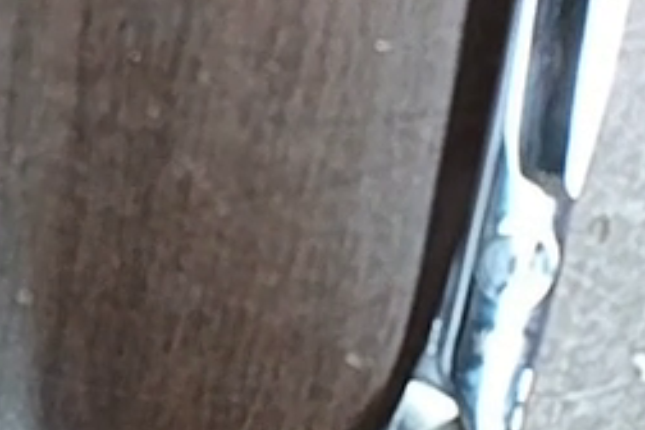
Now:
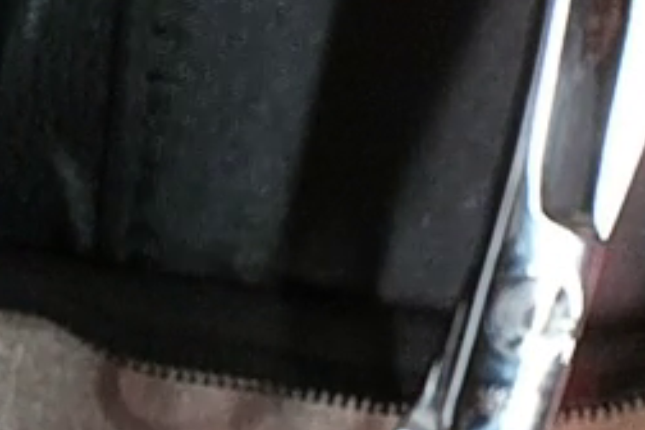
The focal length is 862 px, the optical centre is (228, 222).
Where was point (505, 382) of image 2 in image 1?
moved
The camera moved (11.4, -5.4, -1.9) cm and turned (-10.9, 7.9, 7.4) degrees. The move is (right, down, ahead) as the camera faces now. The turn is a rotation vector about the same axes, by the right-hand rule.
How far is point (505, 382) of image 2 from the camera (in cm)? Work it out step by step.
In image 1: it moved, so can't triangulate
Depth: about 7.8 cm
